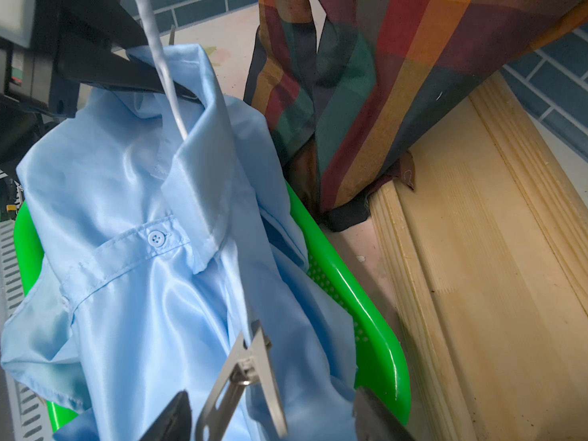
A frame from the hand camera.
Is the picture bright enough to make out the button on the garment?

Yes, the lighting is good enough to see the button clearly.

Tell me whether the green basket near column 376, row 331 or the light blue shirt near column 137, row 289 is closer to the end effector's fingertips. Tell me briefly.

The light blue shirt is nearer.

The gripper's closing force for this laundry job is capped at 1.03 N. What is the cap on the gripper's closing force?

1.03 N

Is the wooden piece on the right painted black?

No, it has a pale natural wood color.

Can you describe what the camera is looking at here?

A shiny light blue garment hangs over a bright green plastic basket, with a metal clip near the bottom of the view and a black gripper-like device at the upper left. Striped multicolored fabric hangs at the top, and a pale wooden piece with raised edges lies on the right. Parts of a blue tiled surface show in the upper corners.

